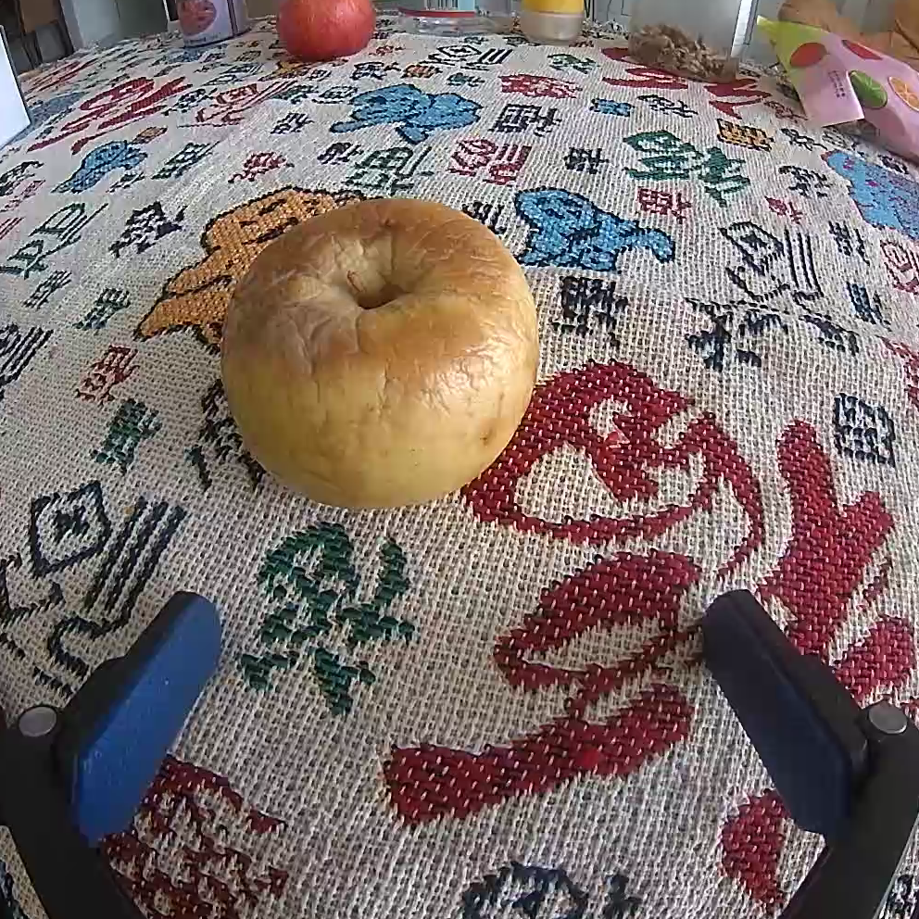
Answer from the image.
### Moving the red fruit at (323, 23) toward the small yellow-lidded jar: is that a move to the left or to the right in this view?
right

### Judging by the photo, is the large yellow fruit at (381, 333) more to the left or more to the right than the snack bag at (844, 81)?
left

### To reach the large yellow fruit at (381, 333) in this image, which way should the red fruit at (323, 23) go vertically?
down

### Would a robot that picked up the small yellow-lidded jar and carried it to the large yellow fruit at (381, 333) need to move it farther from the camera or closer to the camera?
closer

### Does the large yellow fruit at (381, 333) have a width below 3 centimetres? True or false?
false

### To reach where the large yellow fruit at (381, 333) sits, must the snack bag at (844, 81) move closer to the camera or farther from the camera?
closer

